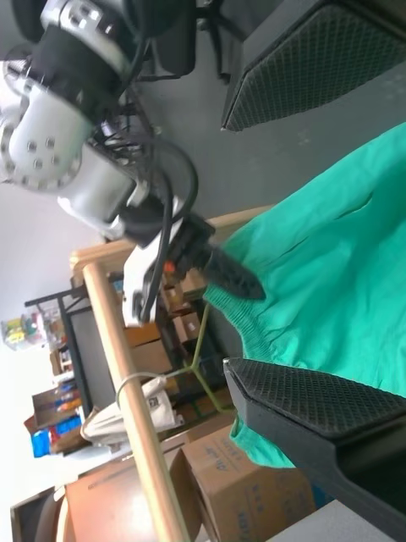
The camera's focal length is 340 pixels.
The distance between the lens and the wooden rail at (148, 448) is 32.6 cm.
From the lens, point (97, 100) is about 24.3 cm away.
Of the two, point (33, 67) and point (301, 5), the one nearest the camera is point (301, 5).
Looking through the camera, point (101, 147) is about 25.3 cm away.
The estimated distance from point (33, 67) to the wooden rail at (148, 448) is 33.6 cm.
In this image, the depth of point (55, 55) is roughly 22.5 cm.
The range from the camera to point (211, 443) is 114.5 cm.
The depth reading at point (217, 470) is 101.3 cm.
